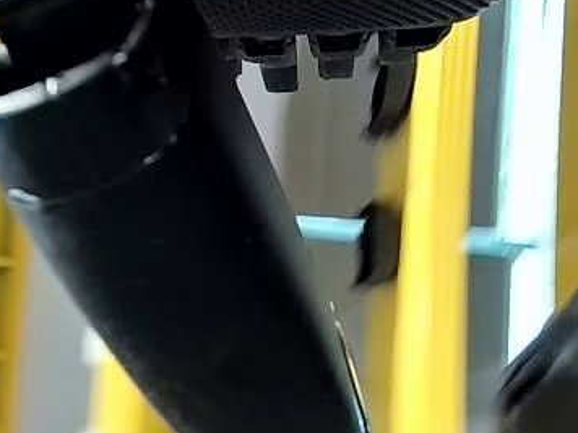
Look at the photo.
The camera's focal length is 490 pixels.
the point at (213,415) depth from viewpoint: 2.9 in.
the point at (221,299) camera range: 2.5 in.
far object the point at (276,386) vs the point at (577,381): The point at (577,381).
range to the point at (270,307): 2.5 in.
camera range to the point at (73,219): 2.1 in.
the point at (296,23) camera distance: 2.8 in.
the point at (577,381) ↔ the point at (296,23) distance: 5.6 in.
the point at (221,299) ↔ the point at (270,307) distance: 0.3 in.
